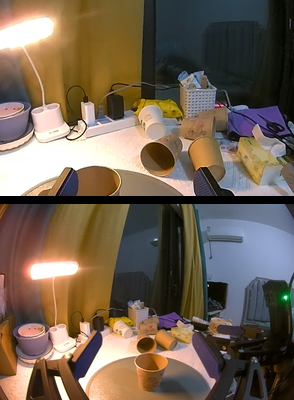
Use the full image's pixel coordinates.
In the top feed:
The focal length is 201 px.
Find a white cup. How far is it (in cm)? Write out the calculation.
Location: (152, 120)
Opposite edges: (142, 126), (163, 118)
Span in pixels = sqrt((163 - 142)^2 + (126 - 118)^2) = 22 px
Physical span ≈ 6.0 cm
Depth = focal length * physical span / span in pixels = 201 * 6.0 / 22 = 54.8 cm
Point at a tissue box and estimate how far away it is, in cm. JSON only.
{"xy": [257, 160], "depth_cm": 34.3}
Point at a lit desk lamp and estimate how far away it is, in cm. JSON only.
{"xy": [48, 112], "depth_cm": 53.9}
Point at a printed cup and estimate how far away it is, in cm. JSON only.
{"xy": [198, 126], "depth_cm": 48.7}
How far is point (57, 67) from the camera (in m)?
0.526
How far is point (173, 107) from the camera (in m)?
0.602
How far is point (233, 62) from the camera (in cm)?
87.8
